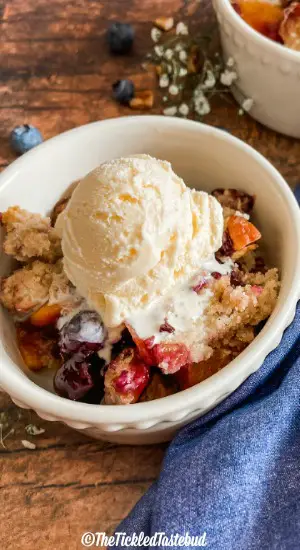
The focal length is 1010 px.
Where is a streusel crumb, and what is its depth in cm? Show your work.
Location: (241, 306)
Endpoints: (209, 338), (277, 270)
Size in pixels = sqrt((277 - 209)^2 + (338 - 270)^2) = 96 px
Real size ≈ 3.7 cm
Distance from the camera = focal length * real size / size in pixels = 1010 * 3.7 / 96 = 38.9 cm
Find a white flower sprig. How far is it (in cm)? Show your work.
Location: (191, 73)
Endpoints: (153, 29), (240, 114)
Size in pixels = sqrt((240 - 153)^2 + (114 - 29)^2) = 122 px
Real size ≈ 6.1 cm
Distance from the camera = focal length * real size / size in pixels = 1010 * 6.1 / 122 = 50.5 cm
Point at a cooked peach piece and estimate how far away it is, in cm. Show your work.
Location: (125, 378)
Endpoints: (116, 404), (135, 349)
Size in pixels = sqrt((135 - 116)^2 + (404 - 349)^2) = 58 px
Real size ≈ 2.2 cm
Distance from the camera = focal length * real size / size in pixels = 1010 * 2.2 / 58 = 38.3 cm
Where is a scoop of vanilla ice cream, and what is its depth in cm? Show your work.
Location: (135, 235)
Endpoints: (77, 287), (187, 187)
Size in pixels = sqrt((187 - 77)^2 + (287 - 187)^2) = 149 px
Real size ≈ 5.6 cm
Distance from the camera = focal length * real size / size in pixels = 1010 * 5.6 / 149 = 38.0 cm
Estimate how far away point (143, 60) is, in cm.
51.3
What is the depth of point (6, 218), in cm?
40.3
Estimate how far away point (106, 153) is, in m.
0.431
